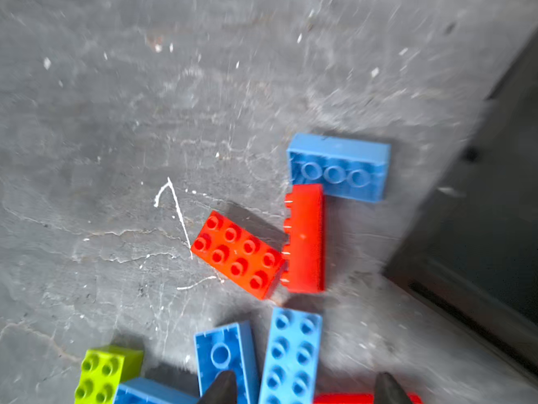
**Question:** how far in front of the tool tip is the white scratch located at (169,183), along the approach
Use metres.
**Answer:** 0.160 metres

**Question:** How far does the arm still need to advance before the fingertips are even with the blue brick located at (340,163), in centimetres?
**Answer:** 11.6 centimetres

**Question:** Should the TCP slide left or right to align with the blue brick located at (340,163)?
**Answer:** right

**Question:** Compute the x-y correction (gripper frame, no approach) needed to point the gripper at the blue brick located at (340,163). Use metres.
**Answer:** 0.024 metres to the right, 0.042 metres up

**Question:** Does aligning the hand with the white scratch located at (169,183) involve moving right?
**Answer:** no

